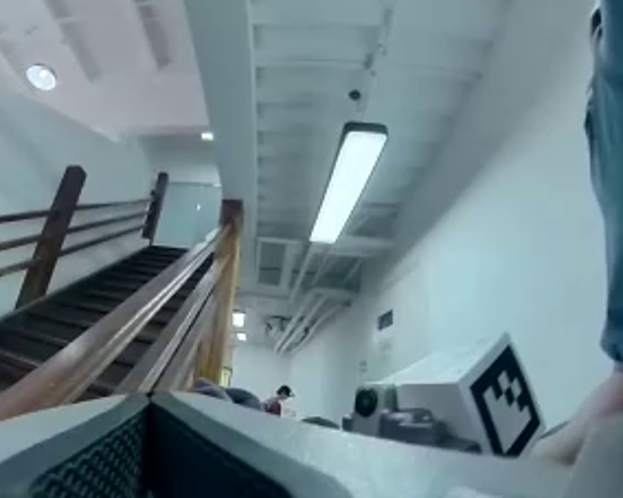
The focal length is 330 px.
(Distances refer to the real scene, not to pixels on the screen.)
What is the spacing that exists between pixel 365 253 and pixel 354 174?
132.8 centimetres

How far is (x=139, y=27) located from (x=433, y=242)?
3.904 metres

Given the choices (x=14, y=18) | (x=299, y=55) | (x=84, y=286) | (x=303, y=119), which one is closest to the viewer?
(x=299, y=55)

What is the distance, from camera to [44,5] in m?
2.586

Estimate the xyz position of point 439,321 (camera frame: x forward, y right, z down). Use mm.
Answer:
(2010, 742, 402)

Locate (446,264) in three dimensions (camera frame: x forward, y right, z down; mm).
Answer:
(2018, 769, 87)

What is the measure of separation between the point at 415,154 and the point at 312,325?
2.609m

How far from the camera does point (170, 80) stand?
370.5 centimetres

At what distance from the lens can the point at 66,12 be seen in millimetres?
2757

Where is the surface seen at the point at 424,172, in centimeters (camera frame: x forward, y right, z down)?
(235.2, 77.2, -49.8)

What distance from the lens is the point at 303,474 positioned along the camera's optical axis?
0.229 ft

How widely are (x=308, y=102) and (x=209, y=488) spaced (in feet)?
6.111

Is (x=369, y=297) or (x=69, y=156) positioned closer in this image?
(x=69, y=156)

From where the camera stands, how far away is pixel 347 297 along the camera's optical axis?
3765mm

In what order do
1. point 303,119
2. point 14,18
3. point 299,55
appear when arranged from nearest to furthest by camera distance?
point 299,55 → point 303,119 → point 14,18

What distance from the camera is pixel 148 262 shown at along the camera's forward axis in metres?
3.033

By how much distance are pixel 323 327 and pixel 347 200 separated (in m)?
2.522

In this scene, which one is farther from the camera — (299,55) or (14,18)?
(14,18)

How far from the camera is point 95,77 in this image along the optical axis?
138.92 inches

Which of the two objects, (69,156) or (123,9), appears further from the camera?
(123,9)

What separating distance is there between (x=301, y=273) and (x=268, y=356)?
1.662 m

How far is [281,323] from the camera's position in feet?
13.477

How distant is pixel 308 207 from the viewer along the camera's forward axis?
276.4cm
